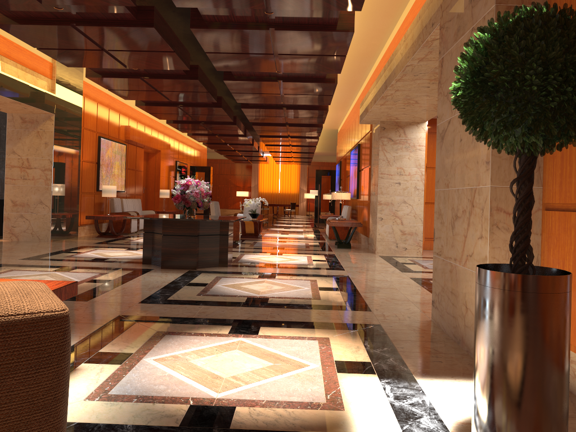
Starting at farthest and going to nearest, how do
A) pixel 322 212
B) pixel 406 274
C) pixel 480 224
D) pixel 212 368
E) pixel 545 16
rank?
pixel 322 212, pixel 406 274, pixel 480 224, pixel 212 368, pixel 545 16

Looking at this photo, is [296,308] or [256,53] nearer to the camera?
[296,308]

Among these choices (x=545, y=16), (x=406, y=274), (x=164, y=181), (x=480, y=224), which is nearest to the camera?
(x=545, y=16)

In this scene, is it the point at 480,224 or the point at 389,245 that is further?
the point at 389,245

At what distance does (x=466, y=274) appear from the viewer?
3670 mm

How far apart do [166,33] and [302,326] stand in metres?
4.96

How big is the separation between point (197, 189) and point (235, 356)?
4.69 meters

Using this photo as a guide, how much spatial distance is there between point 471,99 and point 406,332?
97.1 inches

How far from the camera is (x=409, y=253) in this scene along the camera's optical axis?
1019 cm

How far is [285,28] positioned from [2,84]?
216 inches

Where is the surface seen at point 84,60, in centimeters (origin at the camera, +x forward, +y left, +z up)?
(832, 340, 226)

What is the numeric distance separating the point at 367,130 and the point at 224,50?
5214mm

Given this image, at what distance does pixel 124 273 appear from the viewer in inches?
266

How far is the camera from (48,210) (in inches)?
420

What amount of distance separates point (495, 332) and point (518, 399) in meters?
0.28

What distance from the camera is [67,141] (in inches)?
446

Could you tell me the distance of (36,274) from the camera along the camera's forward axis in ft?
21.2

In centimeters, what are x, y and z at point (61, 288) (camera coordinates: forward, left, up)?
(280, 127, -52)

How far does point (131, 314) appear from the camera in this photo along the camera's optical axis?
14.6 feet

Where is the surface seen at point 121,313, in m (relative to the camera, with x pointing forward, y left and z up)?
(4.48, 1.49, -1.05)

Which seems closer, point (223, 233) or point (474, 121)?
point (474, 121)

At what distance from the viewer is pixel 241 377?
2960 millimetres

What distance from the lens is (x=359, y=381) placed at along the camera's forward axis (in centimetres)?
296
